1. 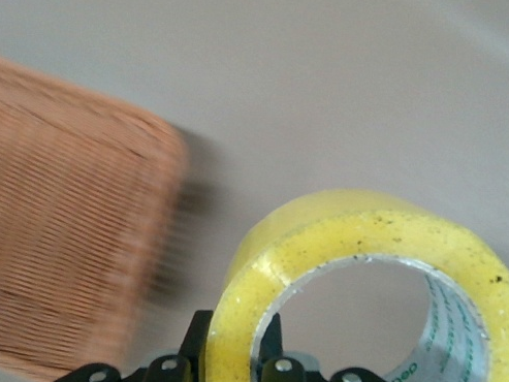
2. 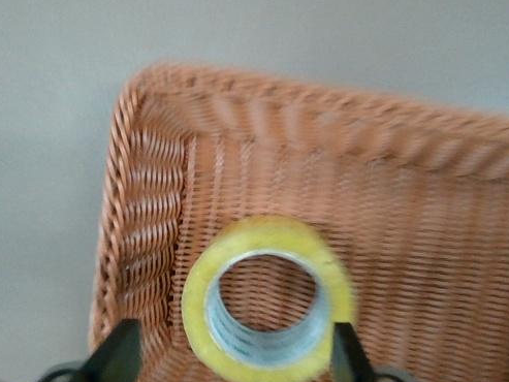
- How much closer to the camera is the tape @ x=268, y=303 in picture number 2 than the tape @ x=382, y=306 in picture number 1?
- 6.2 centimetres
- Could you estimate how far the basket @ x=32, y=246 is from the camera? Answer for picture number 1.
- Approx. 39.1 centimetres
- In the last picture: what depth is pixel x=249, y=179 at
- Approx. 30.7 centimetres
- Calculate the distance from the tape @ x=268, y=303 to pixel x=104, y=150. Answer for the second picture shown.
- Approx. 17.7 centimetres
